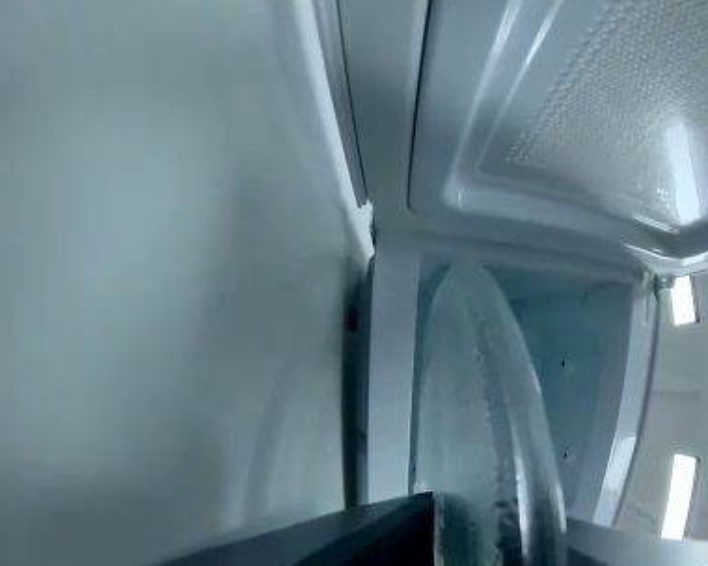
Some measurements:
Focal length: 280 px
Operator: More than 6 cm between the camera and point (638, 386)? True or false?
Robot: True
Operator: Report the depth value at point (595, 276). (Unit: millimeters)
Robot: Approximately 157 mm
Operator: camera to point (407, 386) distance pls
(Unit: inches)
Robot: Approximately 6.4 in
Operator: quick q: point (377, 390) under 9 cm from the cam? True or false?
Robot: False
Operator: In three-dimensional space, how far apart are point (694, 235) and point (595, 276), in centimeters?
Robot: Approximately 7.7 cm
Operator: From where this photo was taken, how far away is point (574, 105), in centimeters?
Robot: Approximately 7.0 cm
